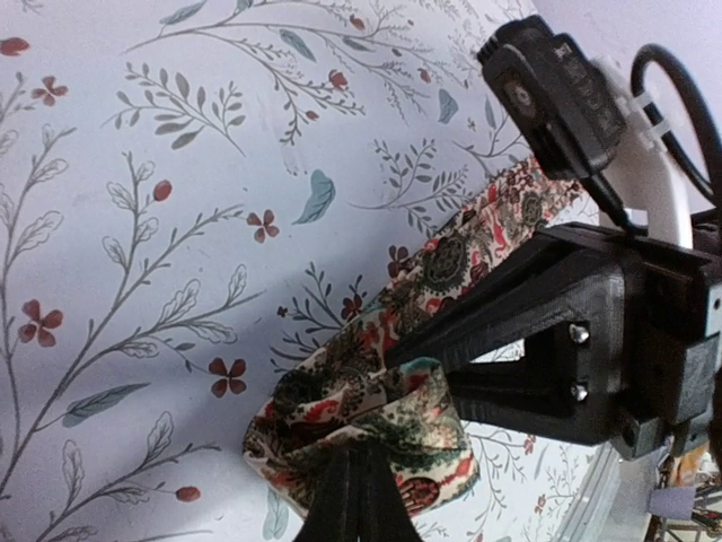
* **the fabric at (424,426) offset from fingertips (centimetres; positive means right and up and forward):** +1.7, +1.0, +0.4
